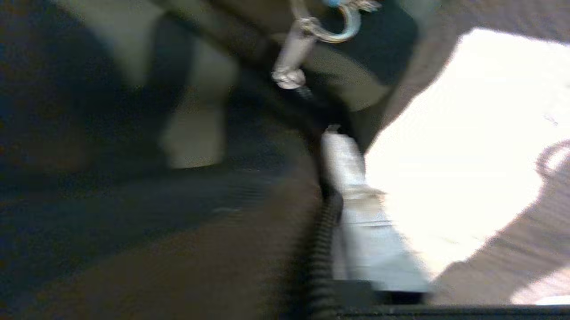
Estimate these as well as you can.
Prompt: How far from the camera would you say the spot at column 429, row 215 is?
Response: 44 cm

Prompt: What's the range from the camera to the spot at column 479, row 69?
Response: 27 cm

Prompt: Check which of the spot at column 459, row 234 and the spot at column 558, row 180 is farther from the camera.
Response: The spot at column 459, row 234

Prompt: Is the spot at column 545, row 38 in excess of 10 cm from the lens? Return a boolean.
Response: True

